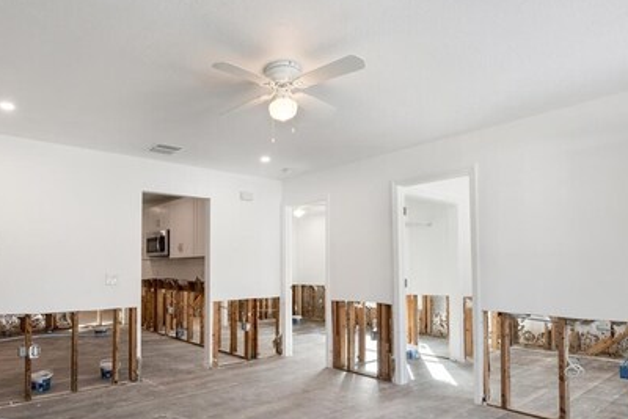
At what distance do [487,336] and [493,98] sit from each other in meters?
2.14

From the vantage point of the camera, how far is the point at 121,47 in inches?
96.0

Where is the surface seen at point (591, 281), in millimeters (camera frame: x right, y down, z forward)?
(2147, 608, 3693)

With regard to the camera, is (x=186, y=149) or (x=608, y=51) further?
(x=186, y=149)

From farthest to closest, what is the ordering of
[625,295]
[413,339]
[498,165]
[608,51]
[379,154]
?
[413,339]
[379,154]
[498,165]
[625,295]
[608,51]

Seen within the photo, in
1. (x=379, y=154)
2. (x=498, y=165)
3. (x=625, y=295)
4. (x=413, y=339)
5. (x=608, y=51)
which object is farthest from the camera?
(x=413, y=339)

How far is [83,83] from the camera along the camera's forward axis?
2.85 m

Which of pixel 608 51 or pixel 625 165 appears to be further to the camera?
pixel 625 165

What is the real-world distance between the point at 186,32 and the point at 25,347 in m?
3.42

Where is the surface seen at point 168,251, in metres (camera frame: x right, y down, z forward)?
(-2.79, 0.81, 7.40)

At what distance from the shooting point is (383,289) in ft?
16.4

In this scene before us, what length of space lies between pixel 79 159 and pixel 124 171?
1.72 ft

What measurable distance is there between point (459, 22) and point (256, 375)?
407 cm

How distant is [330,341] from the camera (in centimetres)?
548

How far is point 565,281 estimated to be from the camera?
380 centimetres

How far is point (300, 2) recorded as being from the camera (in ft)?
7.16

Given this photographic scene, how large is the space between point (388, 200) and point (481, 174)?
1.04 meters

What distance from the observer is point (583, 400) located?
4310 millimetres

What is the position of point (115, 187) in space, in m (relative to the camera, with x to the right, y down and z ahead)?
(-2.34, -0.26, 4.53)

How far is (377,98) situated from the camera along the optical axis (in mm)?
3445

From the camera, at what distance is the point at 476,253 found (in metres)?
4.27

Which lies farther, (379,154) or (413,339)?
(413,339)

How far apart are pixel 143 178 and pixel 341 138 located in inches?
93.5
